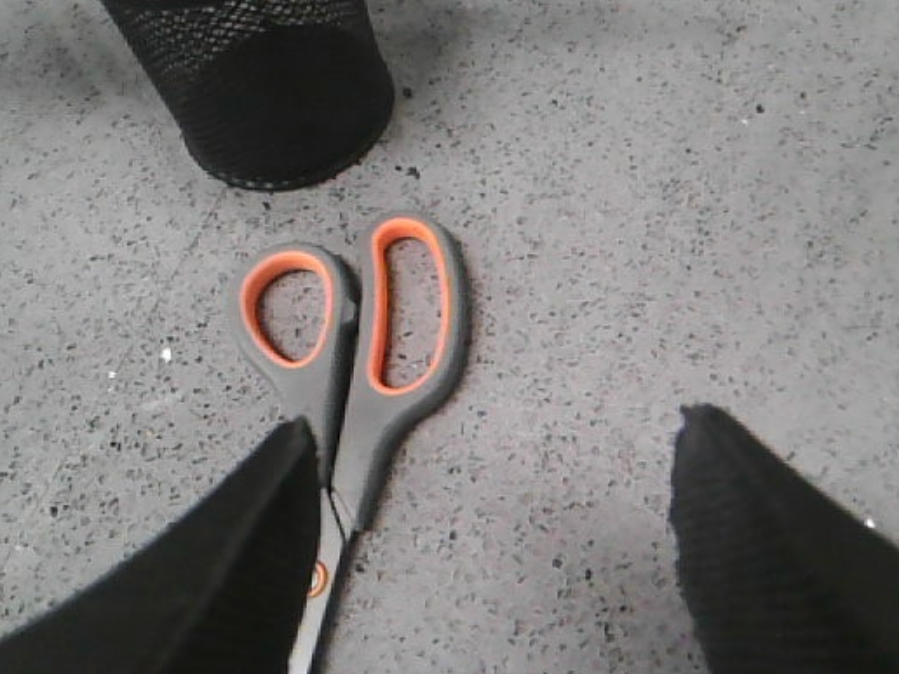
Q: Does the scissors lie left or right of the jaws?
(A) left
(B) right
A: A
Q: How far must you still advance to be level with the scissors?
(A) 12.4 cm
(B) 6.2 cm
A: A
